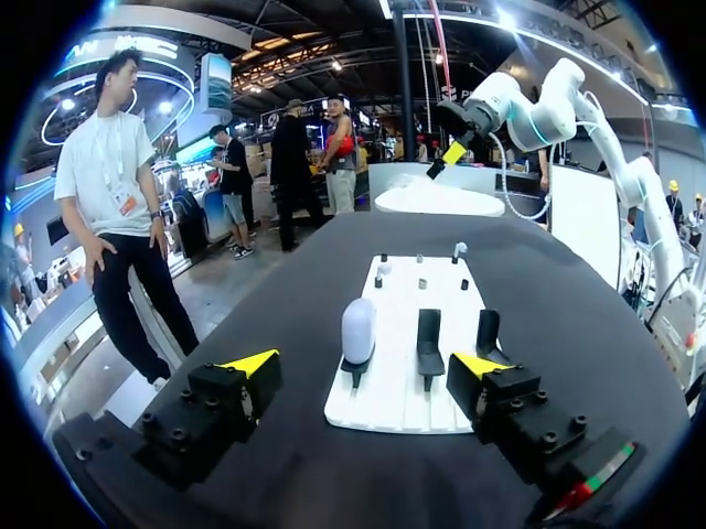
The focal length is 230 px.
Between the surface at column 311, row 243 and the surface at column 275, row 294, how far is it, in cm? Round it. Around 22 cm
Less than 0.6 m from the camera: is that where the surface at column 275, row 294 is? Yes
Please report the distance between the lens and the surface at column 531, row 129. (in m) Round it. Around 0.33 m
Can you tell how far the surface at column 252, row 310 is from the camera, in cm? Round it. Around 29 cm
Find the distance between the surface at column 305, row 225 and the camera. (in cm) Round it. Around 302 cm
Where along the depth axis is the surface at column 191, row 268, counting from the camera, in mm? Around 2178 mm
